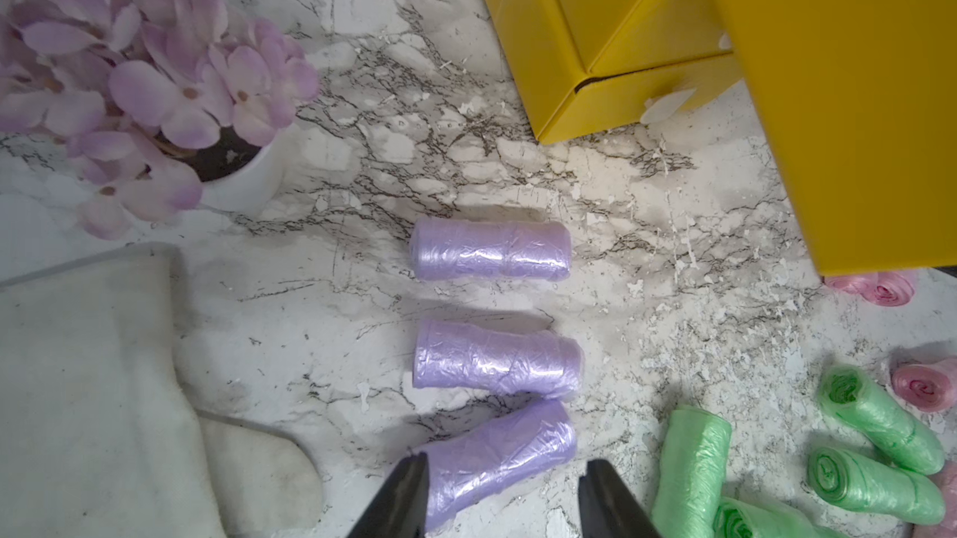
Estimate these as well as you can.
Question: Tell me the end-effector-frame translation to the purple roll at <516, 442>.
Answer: right 0.9 cm, down 9.4 cm, forward 8.4 cm

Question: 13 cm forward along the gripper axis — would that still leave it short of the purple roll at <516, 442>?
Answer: no

